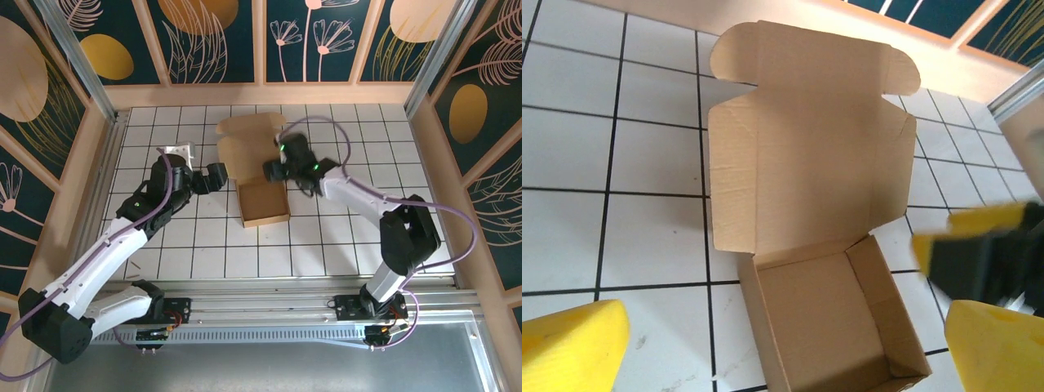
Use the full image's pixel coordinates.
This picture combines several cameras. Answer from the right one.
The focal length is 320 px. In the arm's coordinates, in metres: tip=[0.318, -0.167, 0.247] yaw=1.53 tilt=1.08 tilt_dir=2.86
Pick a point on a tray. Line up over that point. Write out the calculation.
Tray: pixel (822, 320)
Spot straight below the gripper: (672, 373)
Gap right in the image ~ 0.148 m
Gap up in the image ~ 0.055 m
Image right, in the arm's axes = (cos(yaw), sin(yaw)) = (cos(1.53), sin(1.53)) = (0.041, 0.999)
Image up, in the arm's axes = (-sin(yaw), cos(yaw)) = (-0.999, 0.041)
Move = gap right * image right + gap up * image up = 0.148 * (0.041, 0.999) + 0.055 * (-0.999, 0.041) = (-0.049, 0.150) m
New position = tip + move = (0.318, -0.167) + (-0.049, 0.150) = (0.269, -0.017) m
Length of the move = sqrt((-0.049)**2 + 0.150**2) = 0.158 m
Lined up before moving (within 0.02 m)? 0.158 >= 0.02, so no
